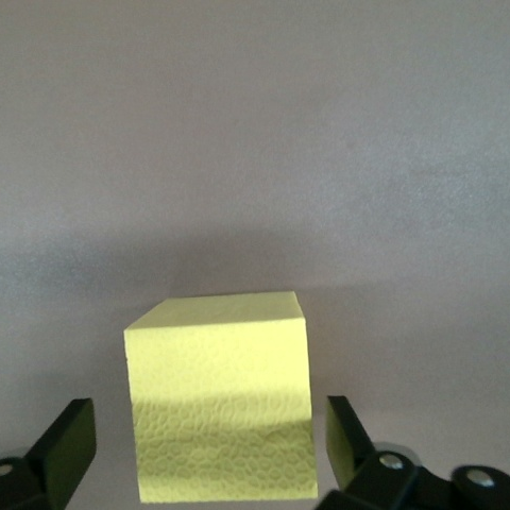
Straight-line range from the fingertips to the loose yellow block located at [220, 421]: 1.2 inches.
